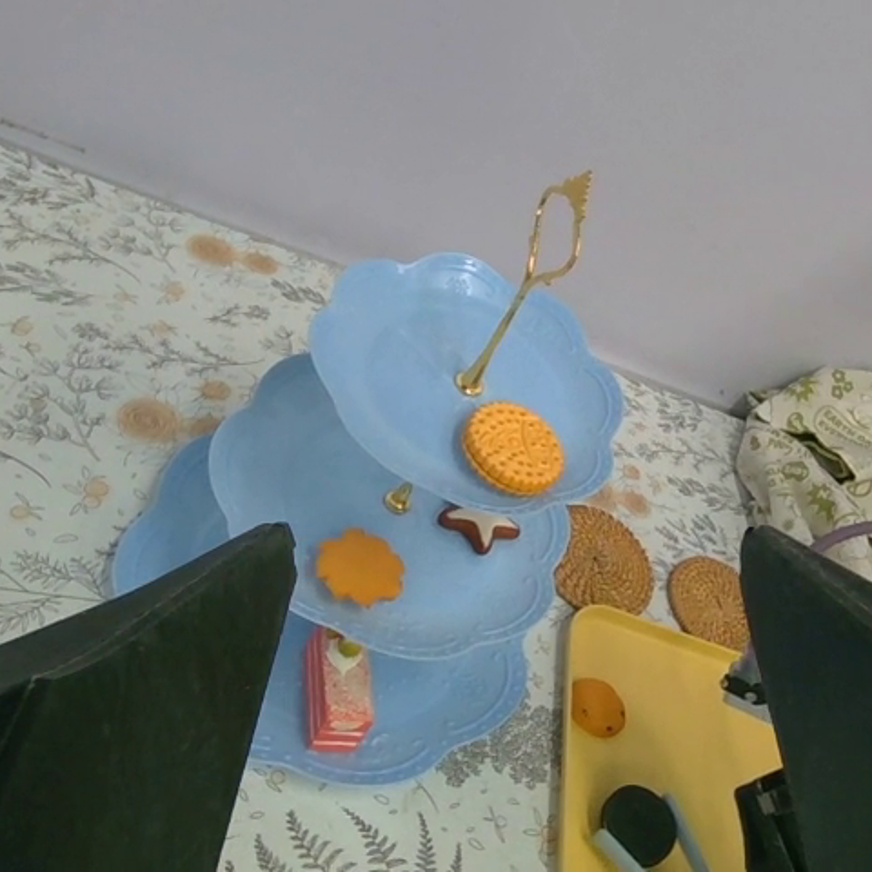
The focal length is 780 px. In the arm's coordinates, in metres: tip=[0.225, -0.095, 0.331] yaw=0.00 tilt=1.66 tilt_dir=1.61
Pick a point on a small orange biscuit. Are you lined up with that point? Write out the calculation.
Small orange biscuit: pixel (513, 449)
Where the gripper would land if it went straight down: below the picture
Offset right in the picture ≈ 0.050 m
Offset up in the picture ≈ 0.151 m
Picture right, in the arm's axes = (cos(yaw), sin(yaw)) = (cos(0.00), sin(0.00)) = (1.000, 0.000)
Picture up, in the arm's axes = (-sin(yaw), cos(yaw)) = (0.000, 1.000)
Move = offset right * picture right + offset up * picture up = 0.050 * (1.000, 0.000) + 0.151 * (0.000, 1.000) = (0.050, 0.151) m
New position = tip + move = (0.225, -0.095) + (0.050, 0.151) = (0.275, 0.056) m
Distance to move = sqrt(0.050^2 + 0.151^2) = 0.159 m
Lined up (within 0.02 m)? 0.159 >= 0.02, so no
